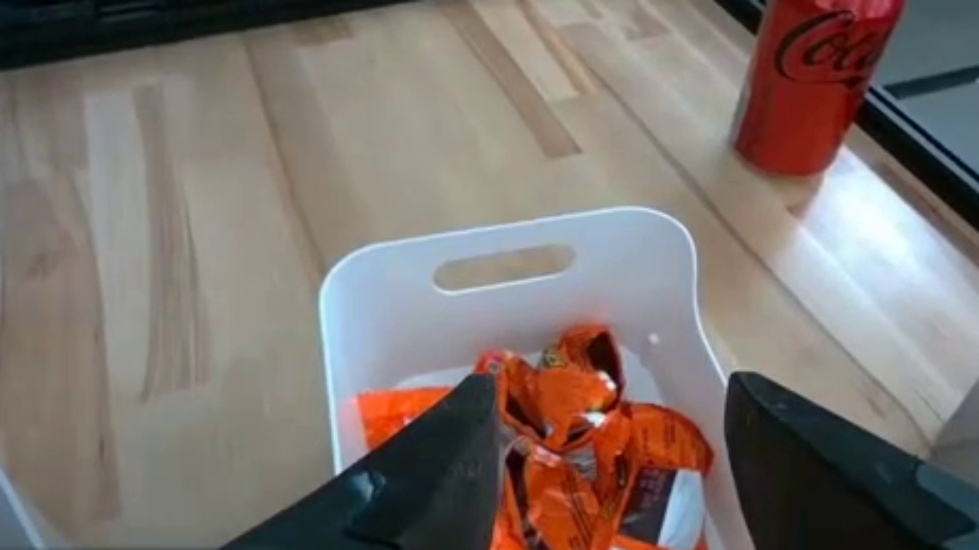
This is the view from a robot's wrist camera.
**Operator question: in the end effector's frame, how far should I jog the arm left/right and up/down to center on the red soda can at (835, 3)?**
4.7 inches right, 2.7 inches up

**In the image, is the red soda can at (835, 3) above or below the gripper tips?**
above

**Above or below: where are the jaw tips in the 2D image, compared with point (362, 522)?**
above

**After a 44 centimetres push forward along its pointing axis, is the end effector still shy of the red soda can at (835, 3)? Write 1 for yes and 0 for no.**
0

